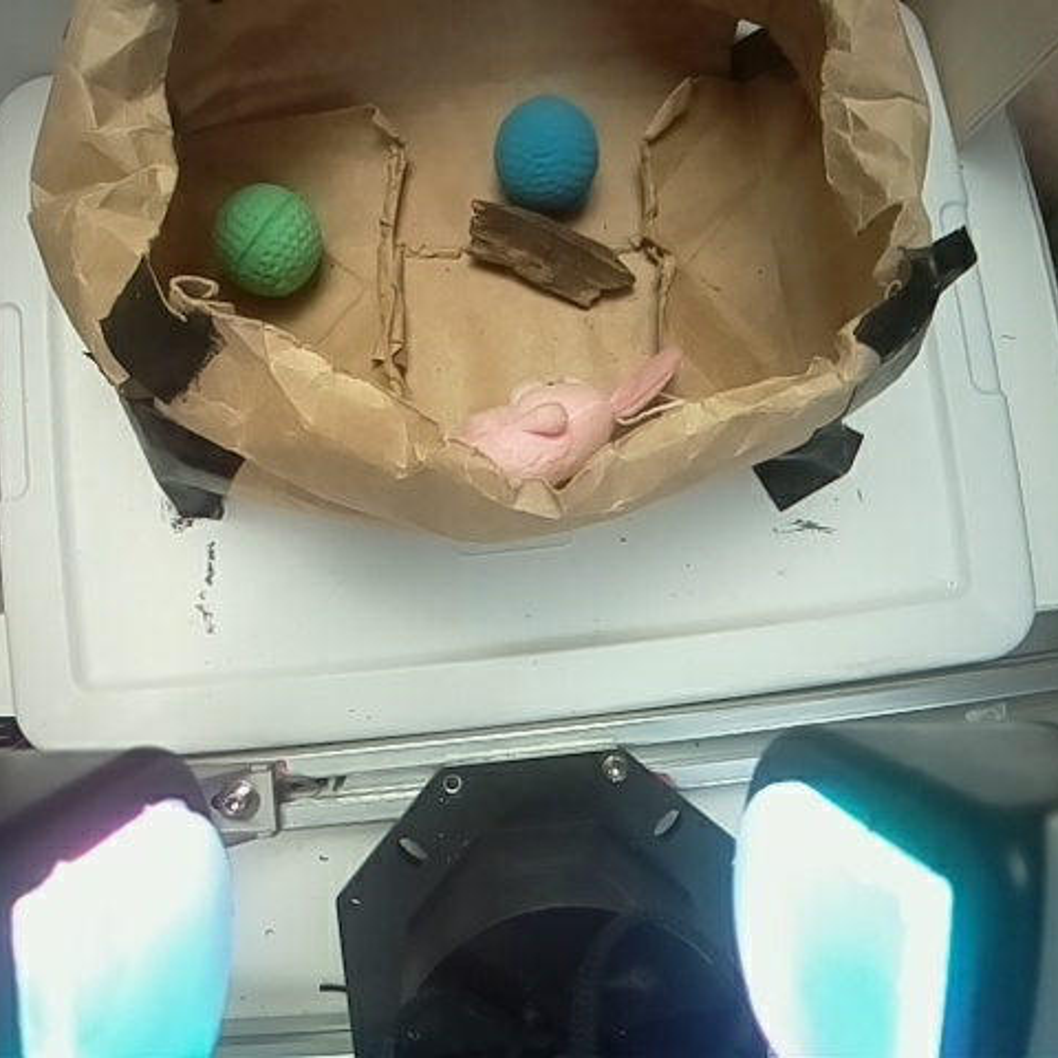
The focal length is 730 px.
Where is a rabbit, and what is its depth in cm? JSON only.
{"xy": [558, 422], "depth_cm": 24.9}
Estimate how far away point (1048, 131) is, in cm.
43.6
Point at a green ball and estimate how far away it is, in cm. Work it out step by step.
Location: (267, 239)
Edges: (249, 185), (286, 296)
Size in pixels = sqrt((286 - 249)^2 + (296 - 185)^2) = 117 px
Actual size ≈ 4.1 cm
Depth = focal length * actual size / size in pixels = 730 * 4.1 / 117 = 25.6 cm
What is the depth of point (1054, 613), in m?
0.28
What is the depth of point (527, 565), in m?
0.29
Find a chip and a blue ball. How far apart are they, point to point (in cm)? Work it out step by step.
Chip: at (549, 250), depth ≈ 28.1 cm
Blue ball: at (547, 153), depth ≈ 26.2 cm
Gap across the image ≈ 2.9 cm
Depth gap = 28.1 - 26.2 = 1.9 cm
Straight-line distance = sqrt(gap across the image^2 + depth gap^2) = sqrt(2.9^2 + 1.9^2) = 3.5 cm
